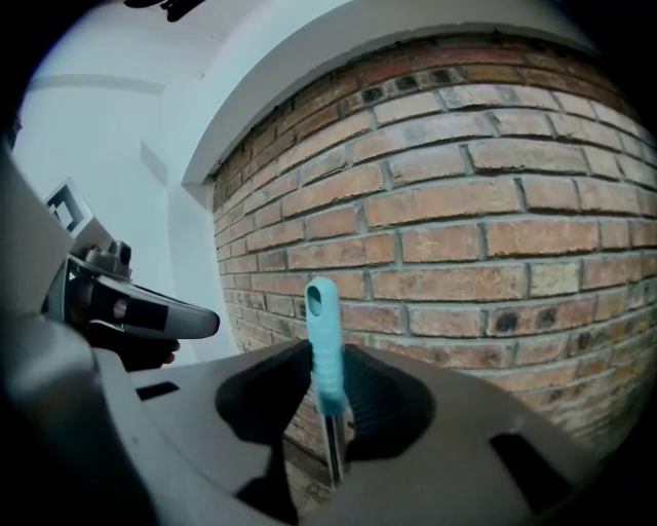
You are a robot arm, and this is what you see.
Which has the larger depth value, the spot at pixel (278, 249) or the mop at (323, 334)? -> The spot at pixel (278, 249), by depth.
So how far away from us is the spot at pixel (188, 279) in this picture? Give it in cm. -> Estimated at 50.1 cm.
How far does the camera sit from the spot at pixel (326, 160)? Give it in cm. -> Somewhere near 26.4 cm.
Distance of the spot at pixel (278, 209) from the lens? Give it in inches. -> Its depth is about 13.6 in.
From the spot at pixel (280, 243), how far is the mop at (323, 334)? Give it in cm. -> It comes to 29.5 cm.
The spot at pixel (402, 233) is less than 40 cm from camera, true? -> yes
